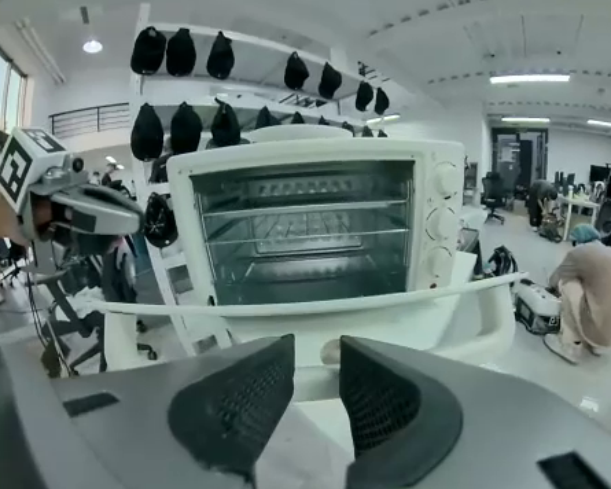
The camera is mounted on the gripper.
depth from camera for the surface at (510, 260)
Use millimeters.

Roughly 1381 mm.

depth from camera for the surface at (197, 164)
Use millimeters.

Roughly 251 mm.

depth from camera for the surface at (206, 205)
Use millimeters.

Roughly 300 mm.

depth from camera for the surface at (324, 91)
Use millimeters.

Roughly 1302 mm.

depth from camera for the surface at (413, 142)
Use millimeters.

Roughly 239 mm.

